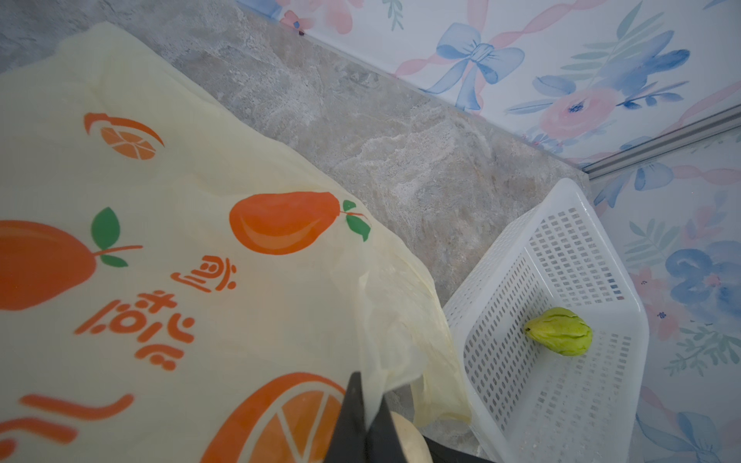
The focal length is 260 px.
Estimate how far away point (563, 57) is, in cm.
38.9
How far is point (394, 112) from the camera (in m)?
0.382
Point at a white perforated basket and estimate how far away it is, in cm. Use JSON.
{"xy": [501, 320], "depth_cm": 40.0}
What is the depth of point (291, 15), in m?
0.338
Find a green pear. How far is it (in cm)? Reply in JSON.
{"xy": [561, 331], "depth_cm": 39.1}
